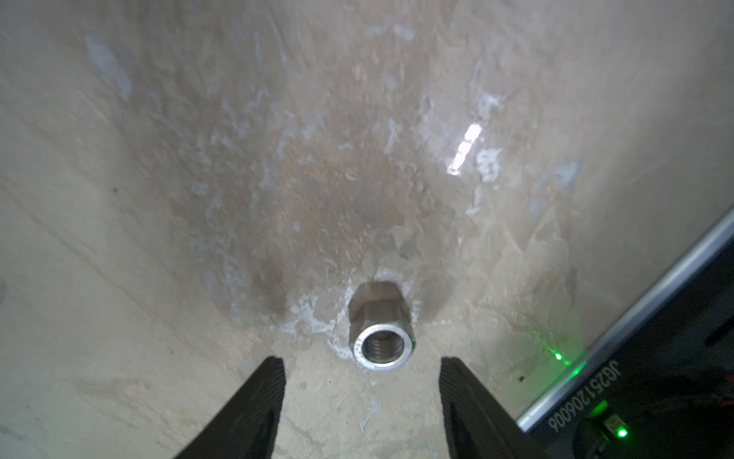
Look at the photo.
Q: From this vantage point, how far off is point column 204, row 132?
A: It's 8.4 cm away.
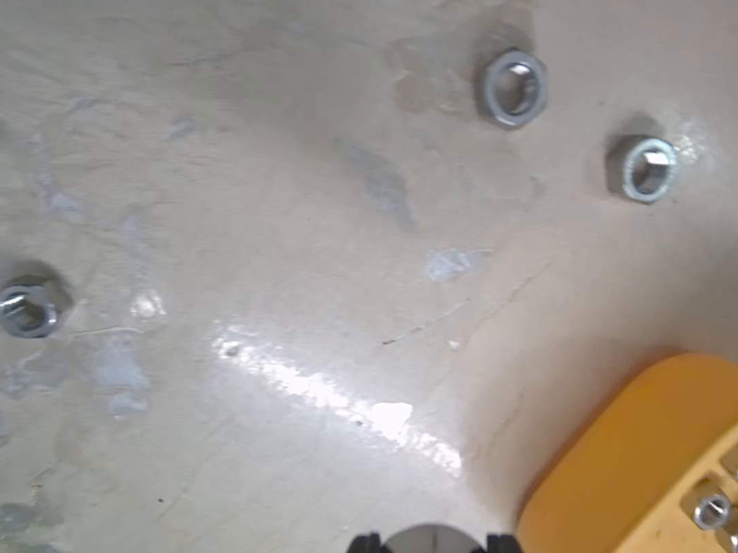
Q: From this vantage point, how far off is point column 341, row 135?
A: It's 17.4 cm away.
